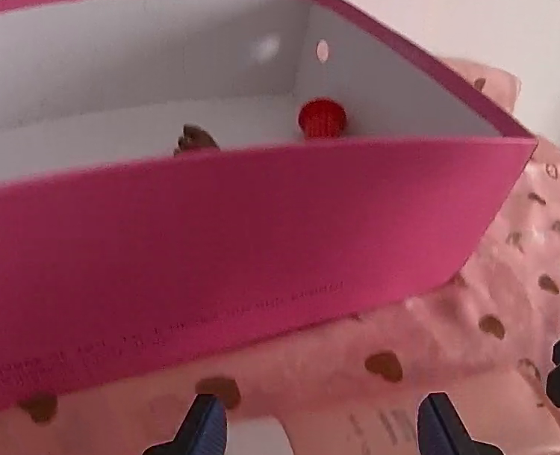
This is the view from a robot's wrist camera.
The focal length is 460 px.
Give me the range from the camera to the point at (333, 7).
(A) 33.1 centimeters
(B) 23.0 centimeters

(A) 33.1 centimeters

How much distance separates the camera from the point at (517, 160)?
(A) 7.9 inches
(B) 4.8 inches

(A) 7.9 inches

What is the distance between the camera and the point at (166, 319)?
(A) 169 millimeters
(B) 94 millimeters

(A) 169 millimeters

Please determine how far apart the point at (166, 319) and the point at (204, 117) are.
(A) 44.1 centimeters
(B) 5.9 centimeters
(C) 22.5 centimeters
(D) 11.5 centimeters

(C) 22.5 centimeters

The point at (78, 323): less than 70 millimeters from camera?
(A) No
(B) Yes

(A) No

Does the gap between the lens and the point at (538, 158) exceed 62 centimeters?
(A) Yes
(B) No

(B) No

